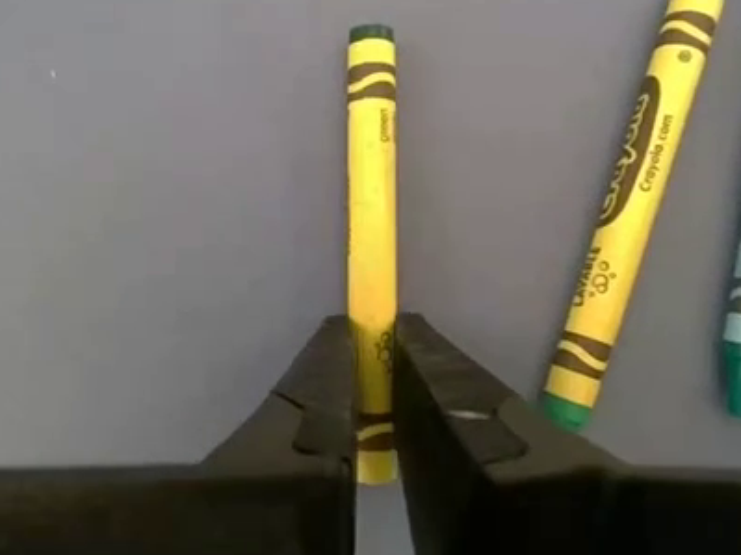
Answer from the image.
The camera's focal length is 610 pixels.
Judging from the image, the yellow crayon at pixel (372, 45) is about 8.0 centimeters long.
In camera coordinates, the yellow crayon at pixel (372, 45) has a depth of 10.6 centimeters.
